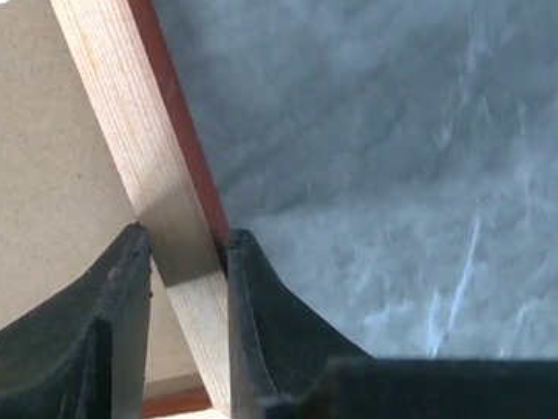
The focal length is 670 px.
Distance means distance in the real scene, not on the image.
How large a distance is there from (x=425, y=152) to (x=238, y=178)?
43mm

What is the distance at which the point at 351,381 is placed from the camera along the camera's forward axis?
0.034m

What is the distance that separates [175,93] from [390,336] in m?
0.085

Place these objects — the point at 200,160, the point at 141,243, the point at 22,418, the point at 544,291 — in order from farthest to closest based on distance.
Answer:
the point at 544,291 → the point at 200,160 → the point at 141,243 → the point at 22,418

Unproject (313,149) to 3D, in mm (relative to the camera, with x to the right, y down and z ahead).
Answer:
(7, -14, 154)

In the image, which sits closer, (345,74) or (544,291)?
(345,74)

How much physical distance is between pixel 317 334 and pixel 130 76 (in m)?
0.071

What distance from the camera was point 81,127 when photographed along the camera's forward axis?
147 millimetres

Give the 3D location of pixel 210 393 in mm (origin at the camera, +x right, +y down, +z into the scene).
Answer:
(-18, 46, 173)

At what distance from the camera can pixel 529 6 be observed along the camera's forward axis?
0.140 metres

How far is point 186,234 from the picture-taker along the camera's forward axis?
151 mm

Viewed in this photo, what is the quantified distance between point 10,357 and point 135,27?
7.6 cm

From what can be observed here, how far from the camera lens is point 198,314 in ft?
0.529

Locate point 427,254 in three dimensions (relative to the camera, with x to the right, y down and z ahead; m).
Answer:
(0.035, 0.010, 0.168)

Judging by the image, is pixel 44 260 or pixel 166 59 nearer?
pixel 166 59

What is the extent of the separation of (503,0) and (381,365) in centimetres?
12.3

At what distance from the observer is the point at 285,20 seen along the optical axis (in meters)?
0.140

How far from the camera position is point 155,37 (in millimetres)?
136

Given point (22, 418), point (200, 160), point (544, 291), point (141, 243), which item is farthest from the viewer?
point (544, 291)

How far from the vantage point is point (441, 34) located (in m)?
0.142

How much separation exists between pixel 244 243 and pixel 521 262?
7.6 centimetres

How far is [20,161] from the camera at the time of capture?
0.496 feet
